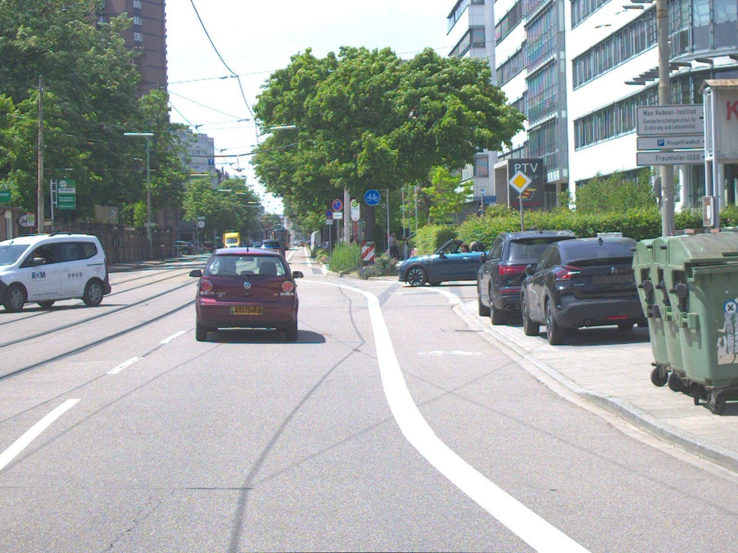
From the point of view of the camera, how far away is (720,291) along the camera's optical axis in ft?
41.7

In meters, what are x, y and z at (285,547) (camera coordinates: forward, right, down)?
(8.08, -0.43, 1.38)

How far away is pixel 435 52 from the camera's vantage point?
204ft

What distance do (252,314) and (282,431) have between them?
10970 mm

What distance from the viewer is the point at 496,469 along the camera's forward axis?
1069 centimetres

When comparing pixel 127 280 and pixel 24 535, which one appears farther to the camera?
pixel 127 280

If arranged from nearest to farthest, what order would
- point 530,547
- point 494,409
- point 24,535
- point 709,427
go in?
1. point 530,547
2. point 24,535
3. point 709,427
4. point 494,409

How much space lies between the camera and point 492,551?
26.2 ft

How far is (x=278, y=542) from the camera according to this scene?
8194mm

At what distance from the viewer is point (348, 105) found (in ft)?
199

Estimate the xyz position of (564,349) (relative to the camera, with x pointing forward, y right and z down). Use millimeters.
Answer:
(22413, 2770, 1024)

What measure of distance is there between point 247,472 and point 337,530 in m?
2.27

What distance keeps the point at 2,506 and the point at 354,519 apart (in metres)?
2.13

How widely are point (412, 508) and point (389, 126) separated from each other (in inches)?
2408

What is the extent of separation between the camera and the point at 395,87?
200 feet

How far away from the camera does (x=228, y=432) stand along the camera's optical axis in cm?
1294

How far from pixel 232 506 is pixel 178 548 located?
133cm

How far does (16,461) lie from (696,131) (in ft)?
101

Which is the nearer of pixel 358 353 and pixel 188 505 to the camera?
pixel 188 505

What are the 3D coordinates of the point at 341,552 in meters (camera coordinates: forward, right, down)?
(7.95, -0.14, 1.38)

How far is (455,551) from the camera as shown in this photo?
26.3ft

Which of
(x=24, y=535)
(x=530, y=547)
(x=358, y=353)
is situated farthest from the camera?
(x=358, y=353)

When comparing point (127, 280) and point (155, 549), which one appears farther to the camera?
point (127, 280)
